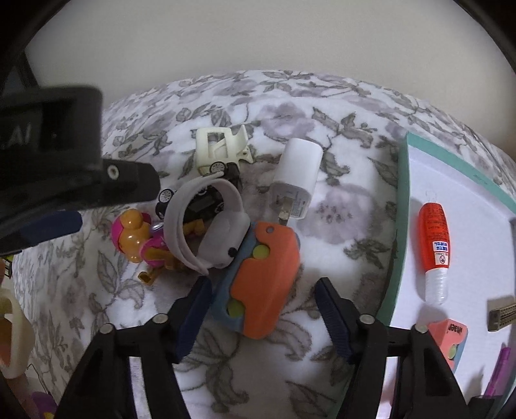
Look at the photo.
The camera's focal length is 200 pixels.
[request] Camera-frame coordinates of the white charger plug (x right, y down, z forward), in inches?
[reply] [0.7, -1.0, 4.5]
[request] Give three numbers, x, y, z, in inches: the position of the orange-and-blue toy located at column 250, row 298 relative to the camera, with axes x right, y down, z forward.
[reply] [-0.2, 1.6, 4.1]
